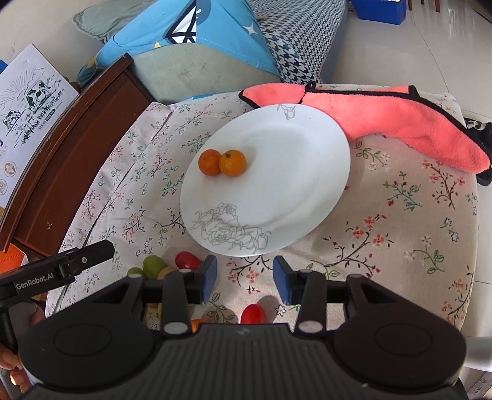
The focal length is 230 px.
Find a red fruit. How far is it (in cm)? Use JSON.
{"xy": [253, 314], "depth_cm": 17.1}
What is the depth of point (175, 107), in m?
0.46
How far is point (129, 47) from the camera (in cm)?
36.6
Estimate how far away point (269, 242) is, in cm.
19.7
